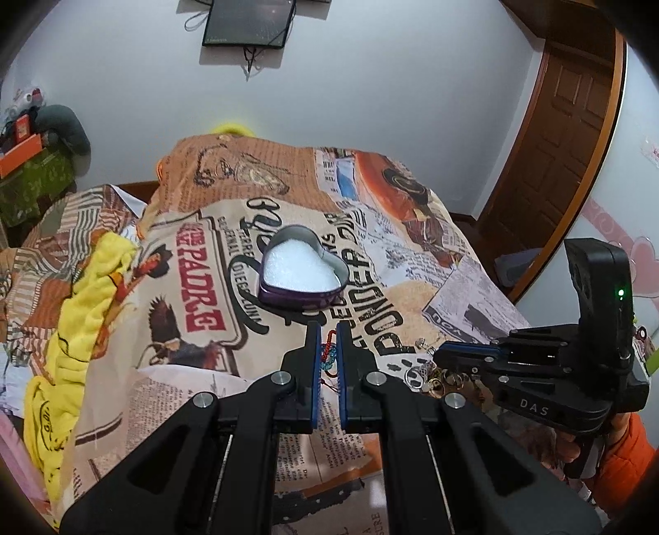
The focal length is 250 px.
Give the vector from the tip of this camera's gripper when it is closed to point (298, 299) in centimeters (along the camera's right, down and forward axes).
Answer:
(-3.3, 0.1, 12.9)

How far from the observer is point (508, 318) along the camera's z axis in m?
0.367

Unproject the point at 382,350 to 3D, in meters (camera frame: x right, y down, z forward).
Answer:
(0.047, 0.077, 0.216)

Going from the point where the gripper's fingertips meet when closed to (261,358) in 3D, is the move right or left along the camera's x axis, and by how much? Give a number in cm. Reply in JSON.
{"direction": "left", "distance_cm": 6.1}

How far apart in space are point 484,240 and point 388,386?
227.6 centimetres

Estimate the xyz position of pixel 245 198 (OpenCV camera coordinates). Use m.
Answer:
(-0.150, -0.117, 0.419)

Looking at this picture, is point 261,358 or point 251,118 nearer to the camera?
point 261,358

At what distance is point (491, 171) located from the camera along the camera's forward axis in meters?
1.813

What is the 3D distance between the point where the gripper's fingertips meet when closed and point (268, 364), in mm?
105

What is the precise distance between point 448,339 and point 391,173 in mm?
603

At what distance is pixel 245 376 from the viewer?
7.33 inches

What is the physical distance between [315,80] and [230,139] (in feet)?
2.637

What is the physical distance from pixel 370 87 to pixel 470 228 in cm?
151.4

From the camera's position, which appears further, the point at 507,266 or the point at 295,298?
the point at 507,266

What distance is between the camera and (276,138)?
4.096ft

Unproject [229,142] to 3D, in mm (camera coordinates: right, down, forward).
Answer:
(-272, -333, 589)

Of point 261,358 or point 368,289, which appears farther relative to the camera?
point 368,289

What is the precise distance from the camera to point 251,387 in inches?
2.88

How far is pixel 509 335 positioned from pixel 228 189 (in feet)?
1.546

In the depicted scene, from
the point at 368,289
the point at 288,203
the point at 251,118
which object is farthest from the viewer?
the point at 251,118

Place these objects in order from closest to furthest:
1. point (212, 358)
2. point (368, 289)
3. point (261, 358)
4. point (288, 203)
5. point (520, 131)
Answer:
1. point (212, 358)
2. point (261, 358)
3. point (368, 289)
4. point (288, 203)
5. point (520, 131)

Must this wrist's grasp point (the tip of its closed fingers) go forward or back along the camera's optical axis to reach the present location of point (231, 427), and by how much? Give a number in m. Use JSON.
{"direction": "back", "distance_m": 0.070}

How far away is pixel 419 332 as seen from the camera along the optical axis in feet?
0.804

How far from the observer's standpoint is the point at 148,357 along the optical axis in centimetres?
16.8

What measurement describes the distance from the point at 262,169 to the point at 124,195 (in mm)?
511

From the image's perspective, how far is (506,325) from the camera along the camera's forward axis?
35.0cm

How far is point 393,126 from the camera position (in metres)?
1.373
